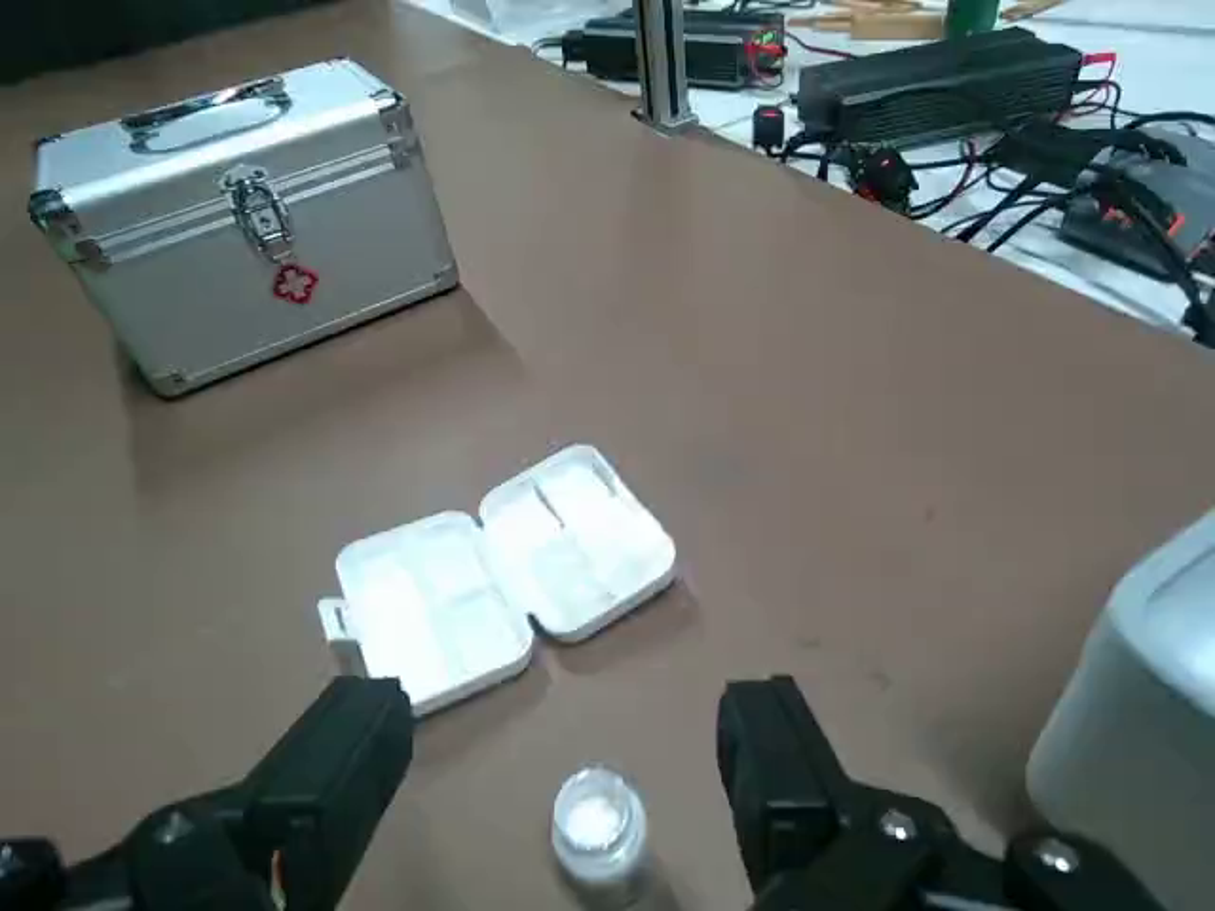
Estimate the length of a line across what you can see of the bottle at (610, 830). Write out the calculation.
Physical span ≈ 3.4 cm
Edges: (551, 830), (648, 830)
Span in pixels = 648 - 551 = 97 px
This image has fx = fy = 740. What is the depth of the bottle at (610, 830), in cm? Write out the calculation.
Distance = focal length * physical span / span in pixels = 740 * 3.4 / 97 = 25.9 cm
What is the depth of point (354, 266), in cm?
55.9
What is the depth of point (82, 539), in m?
0.454
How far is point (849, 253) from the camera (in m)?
0.580
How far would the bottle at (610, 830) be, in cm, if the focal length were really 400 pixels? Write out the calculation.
Distance = focal length * physical span / span in pixels = 400 * 3.4 / 97 = 14.0 cm
